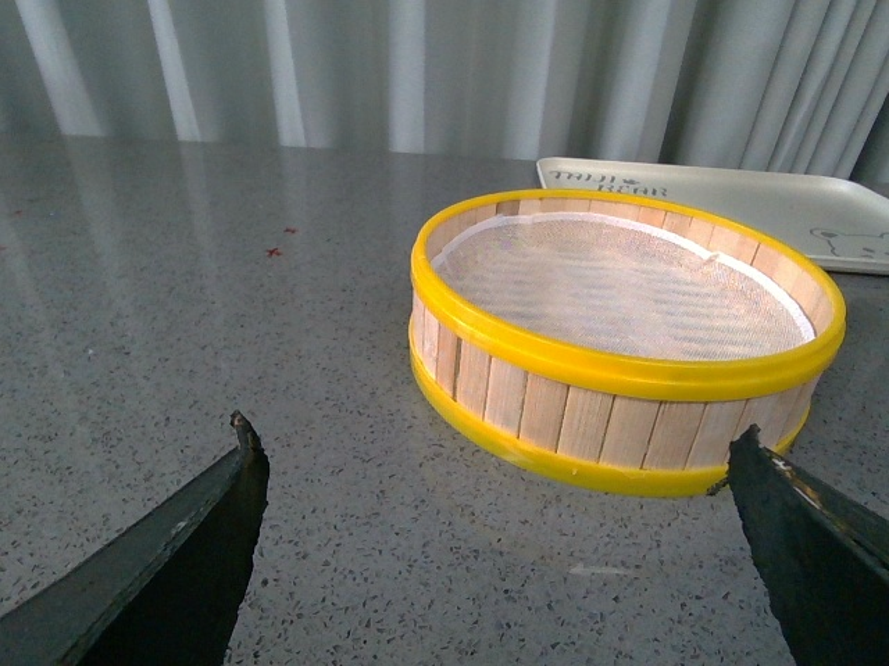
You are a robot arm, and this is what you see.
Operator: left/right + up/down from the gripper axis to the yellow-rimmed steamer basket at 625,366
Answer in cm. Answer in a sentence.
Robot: Move the gripper 5.9cm to the right and 4.2cm down.
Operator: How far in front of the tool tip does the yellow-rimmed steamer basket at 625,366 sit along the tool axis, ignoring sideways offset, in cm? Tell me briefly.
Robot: Estimated 9.6cm.
